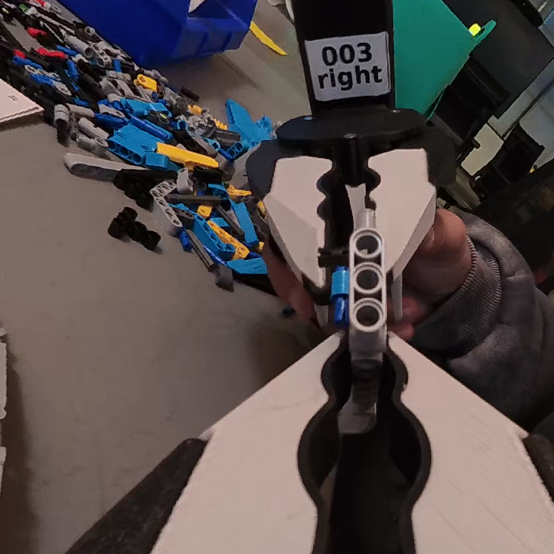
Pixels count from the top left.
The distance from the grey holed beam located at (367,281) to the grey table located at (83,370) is 148 millimeters.
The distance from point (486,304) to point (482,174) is 4724 millimeters.
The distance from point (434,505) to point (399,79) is 1440 millimeters.
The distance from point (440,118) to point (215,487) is 3597 millimeters.
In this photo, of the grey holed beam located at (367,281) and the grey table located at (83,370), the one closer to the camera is the grey holed beam.
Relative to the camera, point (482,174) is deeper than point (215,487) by 4500 millimeters.
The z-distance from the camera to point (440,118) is 3360 millimeters.
